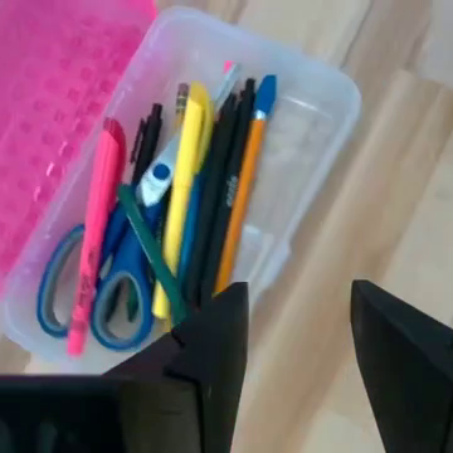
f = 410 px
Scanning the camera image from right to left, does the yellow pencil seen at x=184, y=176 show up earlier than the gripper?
no
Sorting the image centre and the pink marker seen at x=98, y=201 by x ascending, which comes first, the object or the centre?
the object
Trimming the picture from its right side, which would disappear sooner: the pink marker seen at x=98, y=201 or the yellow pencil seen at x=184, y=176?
the yellow pencil
